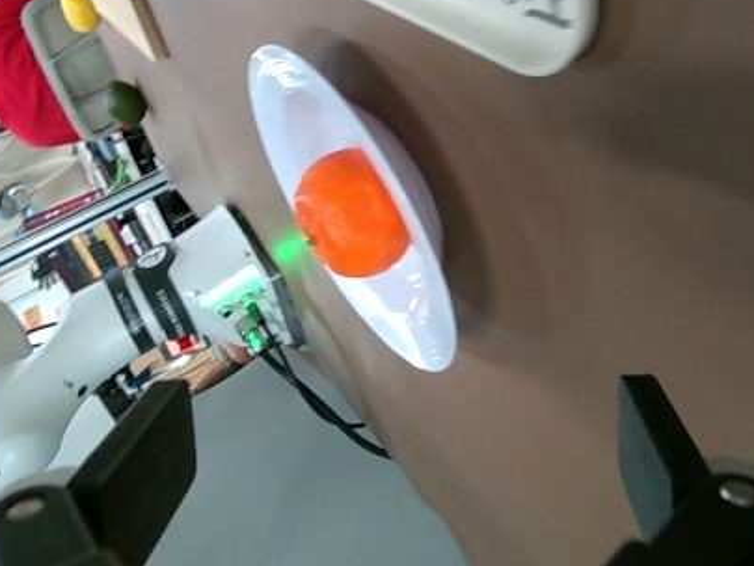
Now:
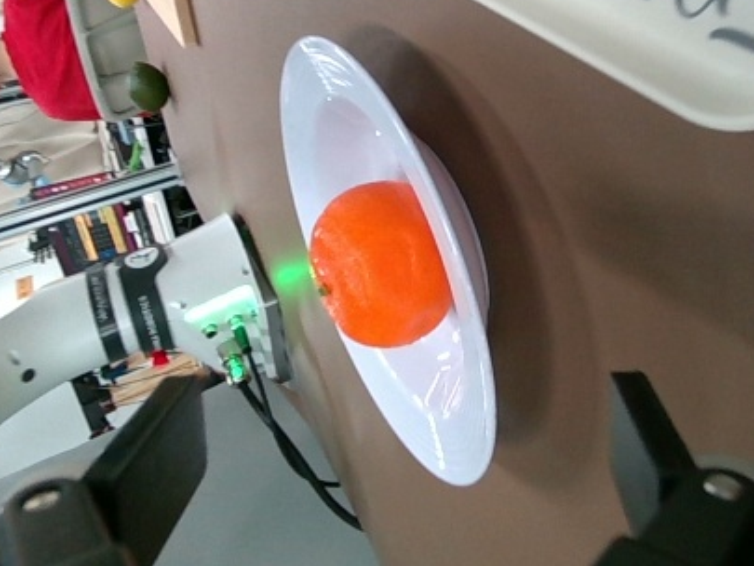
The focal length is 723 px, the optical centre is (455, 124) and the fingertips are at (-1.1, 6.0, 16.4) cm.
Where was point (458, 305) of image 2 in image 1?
[413, 234]
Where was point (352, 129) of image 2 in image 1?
[312, 114]
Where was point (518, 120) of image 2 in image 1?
[434, 87]
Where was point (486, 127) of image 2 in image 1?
[413, 96]
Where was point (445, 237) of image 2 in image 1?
[394, 184]
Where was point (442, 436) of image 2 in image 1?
[421, 338]
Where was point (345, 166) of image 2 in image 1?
[313, 144]
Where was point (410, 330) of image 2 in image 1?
[382, 258]
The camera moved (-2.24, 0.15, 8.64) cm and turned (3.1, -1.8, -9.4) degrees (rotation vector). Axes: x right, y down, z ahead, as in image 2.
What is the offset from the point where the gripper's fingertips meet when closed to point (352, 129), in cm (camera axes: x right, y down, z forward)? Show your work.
In image 1: (312, 114)
Lens distortion: small, but the parallax is too slight for a reliable depth
Depth ≈ 36.6 cm
Right of the camera = (x − centre x) × depth ÷ focal length = (352 − 455) × 36.6 ÷ 723 = -5.2 cm
Down from the camera = (y − centre y) × depth ÷ focal length = (129 − 124) × 36.6 ÷ 723 = 0.3 cm
From the fingertips = (right, down, depth) − fingertips = (-5.2, 0.3, 36.6) − (-1.1, 6.0, 16.4) = (-4.1, -5.7, 20.2) cm
Is that point where the fingertips would close? no
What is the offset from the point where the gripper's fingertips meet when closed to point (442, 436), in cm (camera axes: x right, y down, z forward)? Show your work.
In image 1: (421, 338)
Lens distortion: small
With the camera's turn undone = (421, 338) rotated by (-3.1, 1.8, 9.4) degrees = (405, 374)
Parallax in y = 374 − 436 = -62 px
Pixels from centre = 374 − 124 = 250 px
Depth = (focal length × move down − pixels from centre × move ahead) ÷ parallax = (723 × 0.15 − 250 × 8.64) ÷ (-62) = (108.45 − 2160) ÷ (-62) = -2051.55 ÷ (-62) = 33.1 cm
Right of the camera = (x − centre x) × depth ÷ focal length = (442 − 455) × 33.1 ÷ 723 = -0.6 cm
Down from the camera = (y − centre y) × depth ÷ focal length = (436 − 124) × 33.1 ÷ 723 = 14.3 cm
From the fingertips = (right, down, depth) − fingertips = (-0.6, 14.3, 33.1) − (-1.1, 6.0, 16.4) = (0.5, 8.3, 16.7) cm
Is that point where the fingertips would close? no
